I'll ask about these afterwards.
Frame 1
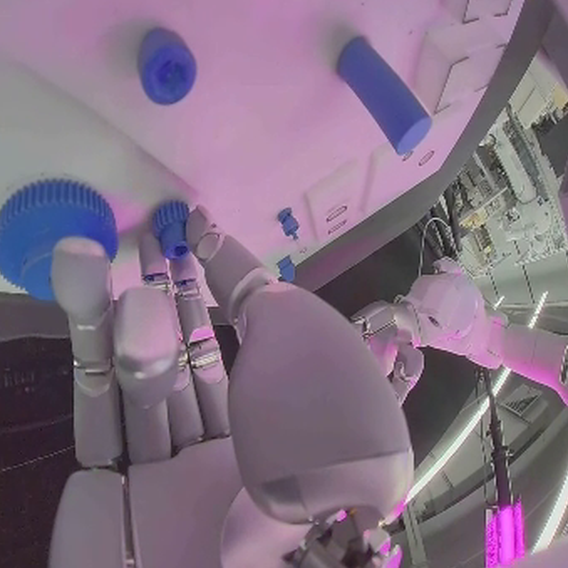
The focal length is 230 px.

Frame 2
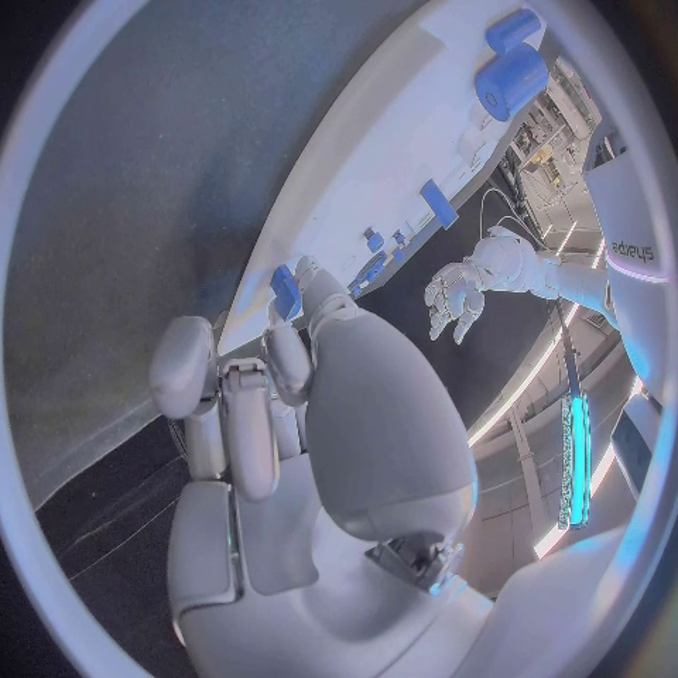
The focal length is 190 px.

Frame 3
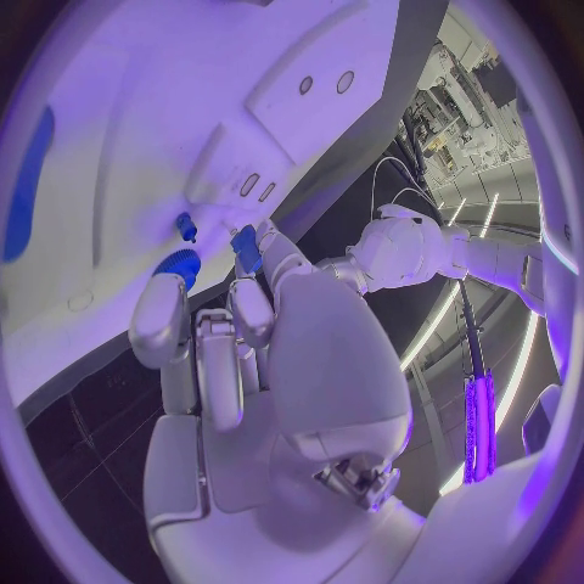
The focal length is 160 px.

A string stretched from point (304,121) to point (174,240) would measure six inches.
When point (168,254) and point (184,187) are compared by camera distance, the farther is point (168,254).
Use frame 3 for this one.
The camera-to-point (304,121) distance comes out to five inches.
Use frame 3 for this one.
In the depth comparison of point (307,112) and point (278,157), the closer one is point (307,112).
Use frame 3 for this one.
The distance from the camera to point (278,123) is four inches.
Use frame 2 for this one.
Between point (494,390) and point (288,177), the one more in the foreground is point (288,177).
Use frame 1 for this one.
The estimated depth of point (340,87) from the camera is four inches.
